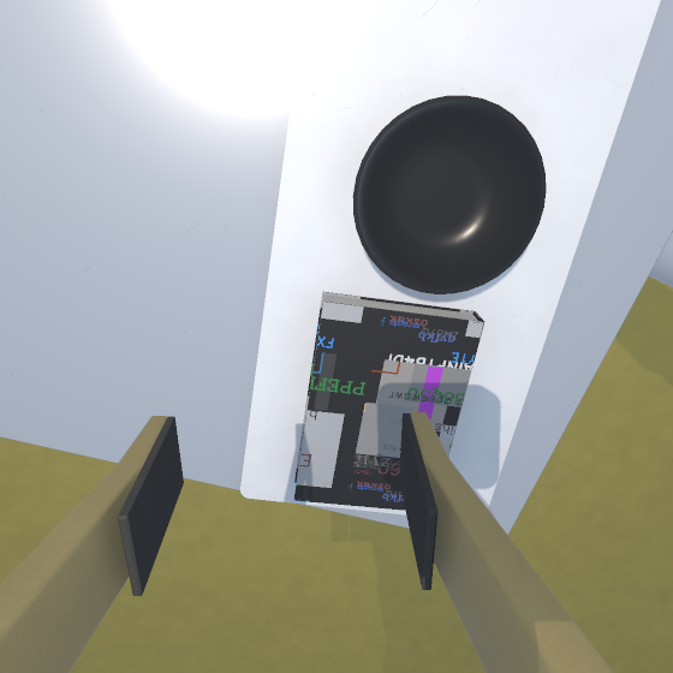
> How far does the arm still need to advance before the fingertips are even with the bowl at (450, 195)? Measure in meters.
0.264 meters
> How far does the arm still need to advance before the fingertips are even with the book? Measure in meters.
0.241 meters
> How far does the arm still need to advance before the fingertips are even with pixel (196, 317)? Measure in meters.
0.264 meters
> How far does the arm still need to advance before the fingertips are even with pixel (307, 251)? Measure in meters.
0.265 meters
